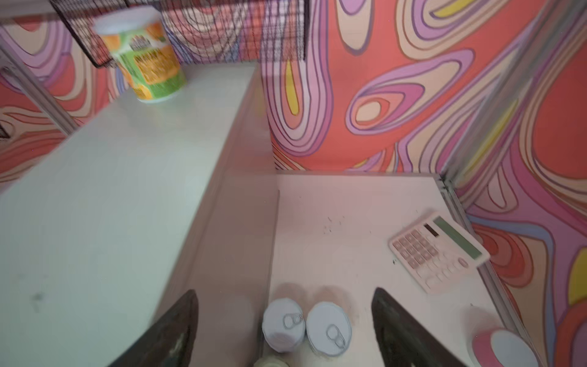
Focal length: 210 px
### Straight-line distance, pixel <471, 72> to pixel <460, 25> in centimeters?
About 10 cm

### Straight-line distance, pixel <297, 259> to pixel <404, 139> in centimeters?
About 43 cm

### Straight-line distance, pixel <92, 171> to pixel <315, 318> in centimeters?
About 37 cm

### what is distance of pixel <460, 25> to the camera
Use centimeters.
About 39 cm

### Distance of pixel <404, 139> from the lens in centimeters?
About 58 cm

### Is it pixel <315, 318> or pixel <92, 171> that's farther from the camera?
Pixel <315, 318>

